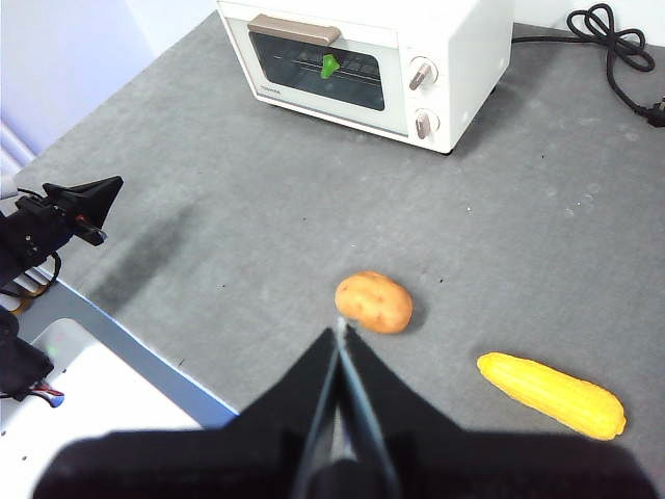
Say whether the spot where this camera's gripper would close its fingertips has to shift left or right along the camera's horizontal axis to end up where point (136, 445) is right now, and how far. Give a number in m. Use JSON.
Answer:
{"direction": "left", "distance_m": 0.024}

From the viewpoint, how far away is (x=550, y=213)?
587mm

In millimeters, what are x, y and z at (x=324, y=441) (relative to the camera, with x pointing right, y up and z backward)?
(-4, -43, -104)

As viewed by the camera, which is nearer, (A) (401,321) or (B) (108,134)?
(A) (401,321)

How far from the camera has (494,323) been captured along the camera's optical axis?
52.2 cm

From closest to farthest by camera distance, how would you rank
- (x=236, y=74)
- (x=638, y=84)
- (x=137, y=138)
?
1. (x=638, y=84)
2. (x=137, y=138)
3. (x=236, y=74)

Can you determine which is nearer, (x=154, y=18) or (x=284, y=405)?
(x=284, y=405)

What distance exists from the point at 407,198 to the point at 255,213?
22.2 cm

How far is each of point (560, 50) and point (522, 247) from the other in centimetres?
39.0

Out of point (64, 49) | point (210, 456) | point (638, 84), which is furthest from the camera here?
point (64, 49)

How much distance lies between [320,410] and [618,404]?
42.9cm

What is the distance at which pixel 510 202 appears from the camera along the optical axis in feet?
1.997

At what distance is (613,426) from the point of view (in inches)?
16.29

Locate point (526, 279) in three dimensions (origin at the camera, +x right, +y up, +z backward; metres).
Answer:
(0.215, -0.037, -0.544)

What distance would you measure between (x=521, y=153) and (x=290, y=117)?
1.219 ft

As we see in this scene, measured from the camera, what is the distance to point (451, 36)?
1.661 feet

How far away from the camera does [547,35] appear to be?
2.520ft

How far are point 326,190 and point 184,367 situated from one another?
1.002ft

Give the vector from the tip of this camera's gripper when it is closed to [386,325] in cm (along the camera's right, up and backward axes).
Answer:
(4.9, -5.9, -37.1)

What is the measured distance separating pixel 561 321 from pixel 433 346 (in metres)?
0.139

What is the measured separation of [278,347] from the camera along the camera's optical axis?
555 mm

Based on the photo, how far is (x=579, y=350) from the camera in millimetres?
488

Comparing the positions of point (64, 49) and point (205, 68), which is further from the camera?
point (64, 49)

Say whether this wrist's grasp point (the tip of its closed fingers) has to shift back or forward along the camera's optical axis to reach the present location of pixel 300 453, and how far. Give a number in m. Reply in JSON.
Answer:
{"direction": "back", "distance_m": 0.061}

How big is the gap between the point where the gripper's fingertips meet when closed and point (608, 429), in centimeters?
39.0

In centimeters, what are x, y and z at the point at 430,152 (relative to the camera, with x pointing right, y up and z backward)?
(13.1, 13.9, -68.4)

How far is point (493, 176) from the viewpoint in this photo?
63.7cm
